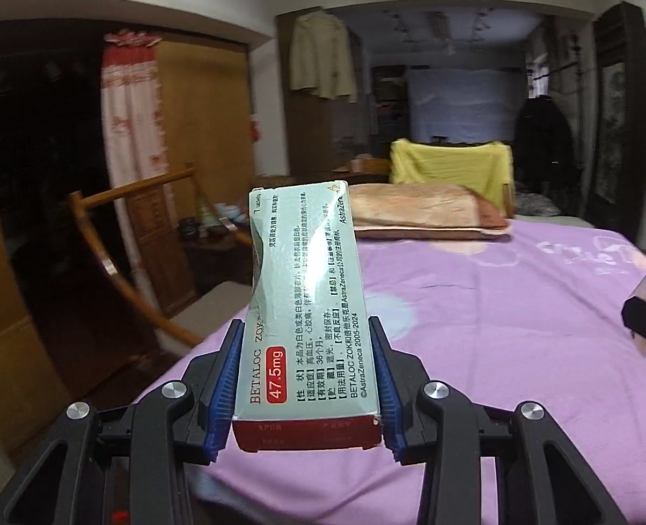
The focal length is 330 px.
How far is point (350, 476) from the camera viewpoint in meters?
0.256

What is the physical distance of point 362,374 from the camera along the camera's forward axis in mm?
91

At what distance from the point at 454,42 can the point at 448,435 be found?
206.33 inches

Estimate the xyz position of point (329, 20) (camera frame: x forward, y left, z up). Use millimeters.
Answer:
(2038, -71, 1857)

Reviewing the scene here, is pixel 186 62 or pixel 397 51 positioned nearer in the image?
pixel 186 62

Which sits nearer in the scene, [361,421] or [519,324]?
[361,421]

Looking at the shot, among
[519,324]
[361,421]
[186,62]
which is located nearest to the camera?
[361,421]

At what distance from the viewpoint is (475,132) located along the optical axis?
4466mm

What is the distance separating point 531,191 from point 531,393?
3242mm

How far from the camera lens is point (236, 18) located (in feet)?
5.899

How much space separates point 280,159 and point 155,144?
1198 mm

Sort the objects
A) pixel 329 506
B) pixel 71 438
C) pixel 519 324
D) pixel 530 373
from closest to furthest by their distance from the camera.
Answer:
1. pixel 71 438
2. pixel 329 506
3. pixel 530 373
4. pixel 519 324

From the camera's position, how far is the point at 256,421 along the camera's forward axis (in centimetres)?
8.4

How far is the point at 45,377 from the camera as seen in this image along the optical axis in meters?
1.128

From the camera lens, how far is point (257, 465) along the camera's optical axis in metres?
0.272

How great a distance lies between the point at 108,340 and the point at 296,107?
226.1 cm

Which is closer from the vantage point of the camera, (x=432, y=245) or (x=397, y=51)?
(x=432, y=245)

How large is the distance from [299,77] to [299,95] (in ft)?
0.551

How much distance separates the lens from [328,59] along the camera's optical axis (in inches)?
84.72

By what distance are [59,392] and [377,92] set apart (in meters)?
5.646

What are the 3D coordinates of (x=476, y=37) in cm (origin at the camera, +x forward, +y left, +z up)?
(340.7, -219.0, 306.1)

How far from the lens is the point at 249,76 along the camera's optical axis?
8.014ft

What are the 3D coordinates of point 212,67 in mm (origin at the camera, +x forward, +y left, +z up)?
(2026, 805, 1430)
